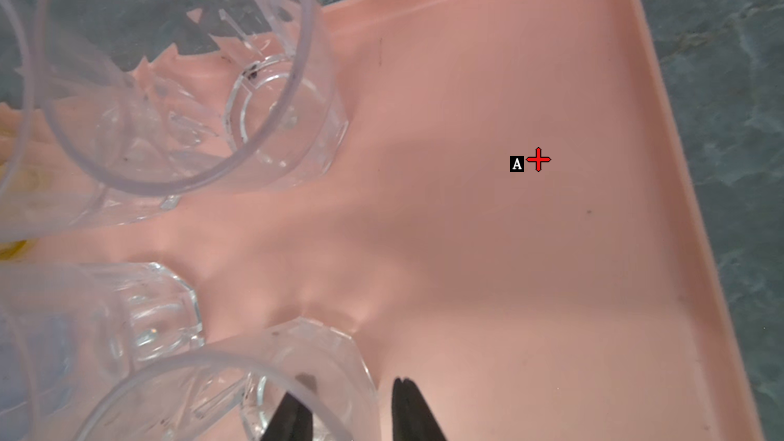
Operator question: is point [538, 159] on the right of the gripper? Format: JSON {"answer": true}
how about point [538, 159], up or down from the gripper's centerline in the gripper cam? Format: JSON {"answer": "up"}
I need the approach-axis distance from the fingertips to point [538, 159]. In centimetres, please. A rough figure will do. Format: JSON {"answer_cm": 8}
